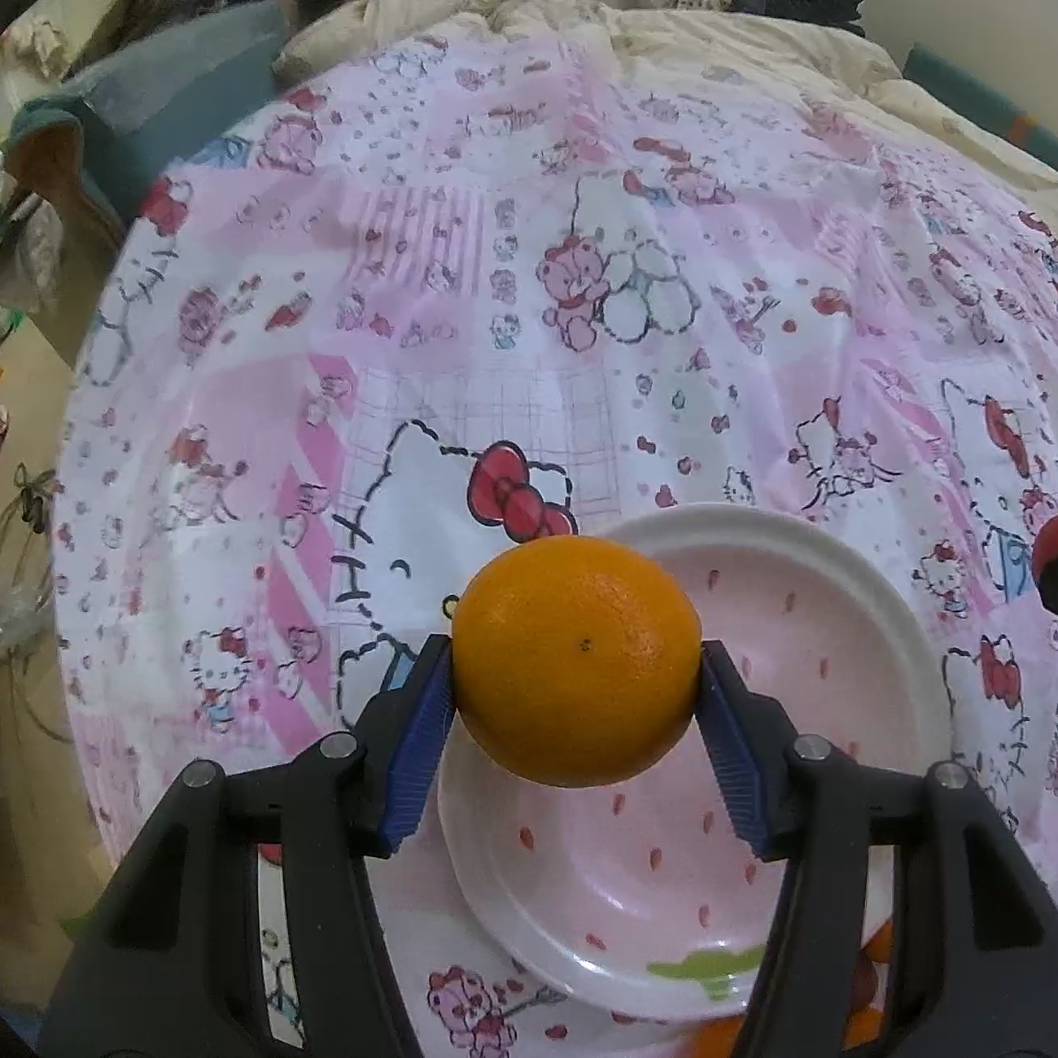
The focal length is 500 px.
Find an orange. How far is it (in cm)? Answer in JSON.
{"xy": [577, 640], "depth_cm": 9.8}
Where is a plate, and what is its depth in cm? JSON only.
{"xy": [627, 894], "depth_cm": 14.7}
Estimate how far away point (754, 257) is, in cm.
28.4
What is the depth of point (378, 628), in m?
0.169
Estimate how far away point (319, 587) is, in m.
0.167
